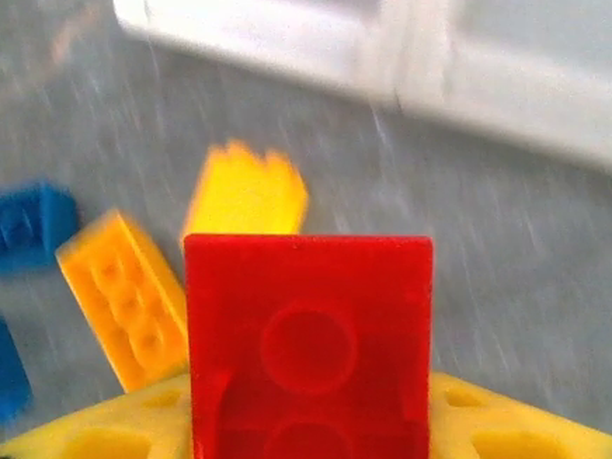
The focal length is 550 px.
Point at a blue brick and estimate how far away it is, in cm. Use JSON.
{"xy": [2, 233], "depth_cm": 22.8}
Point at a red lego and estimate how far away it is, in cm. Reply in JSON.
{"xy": [310, 327], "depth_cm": 6.8}
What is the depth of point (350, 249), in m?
0.068
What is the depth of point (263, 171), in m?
0.198
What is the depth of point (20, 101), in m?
0.263
